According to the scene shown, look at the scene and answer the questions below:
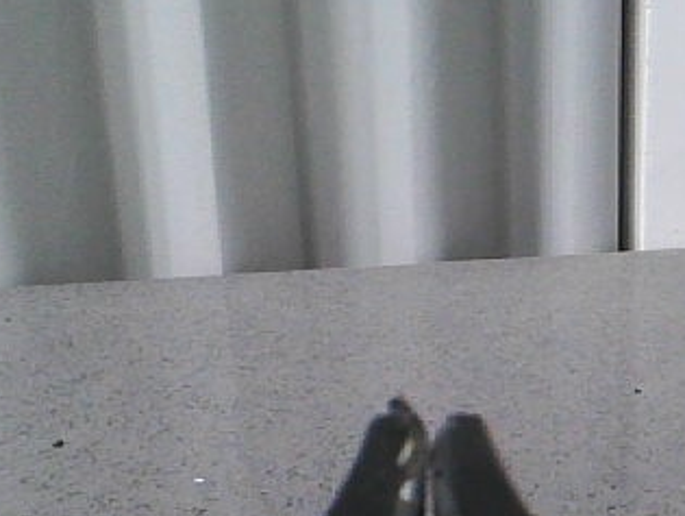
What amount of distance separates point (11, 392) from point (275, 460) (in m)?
0.152

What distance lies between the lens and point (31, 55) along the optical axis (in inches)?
25.52

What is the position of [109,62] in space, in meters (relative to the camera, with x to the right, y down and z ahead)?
(-0.140, -0.118, 0.651)

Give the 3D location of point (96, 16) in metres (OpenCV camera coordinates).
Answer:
(-0.146, -0.144, 0.642)

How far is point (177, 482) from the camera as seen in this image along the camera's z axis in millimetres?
430

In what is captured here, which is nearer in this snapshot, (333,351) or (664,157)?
(333,351)

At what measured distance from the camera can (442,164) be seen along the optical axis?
2.157ft

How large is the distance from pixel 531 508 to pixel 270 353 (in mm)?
190

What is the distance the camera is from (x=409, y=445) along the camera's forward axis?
0.343 feet

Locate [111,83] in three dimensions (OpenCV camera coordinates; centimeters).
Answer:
(-13.9, -10.6, 65.5)

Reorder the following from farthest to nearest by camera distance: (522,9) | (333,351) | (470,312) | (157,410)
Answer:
(522,9), (470,312), (333,351), (157,410)

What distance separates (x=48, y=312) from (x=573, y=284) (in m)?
0.300

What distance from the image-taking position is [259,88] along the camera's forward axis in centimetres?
65.2

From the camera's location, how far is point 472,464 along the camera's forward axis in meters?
0.100

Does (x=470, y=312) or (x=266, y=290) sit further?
(x=266, y=290)

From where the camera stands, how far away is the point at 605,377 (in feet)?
1.614

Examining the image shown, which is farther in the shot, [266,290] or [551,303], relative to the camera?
[266,290]

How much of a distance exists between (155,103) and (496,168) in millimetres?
216

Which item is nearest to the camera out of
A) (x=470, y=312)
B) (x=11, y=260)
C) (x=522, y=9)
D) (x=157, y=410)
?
(x=157, y=410)

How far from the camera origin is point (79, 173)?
0.678 m

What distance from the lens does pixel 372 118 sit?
0.652m

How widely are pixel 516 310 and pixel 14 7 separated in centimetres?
34.2

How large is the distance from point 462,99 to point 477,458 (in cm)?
56.5
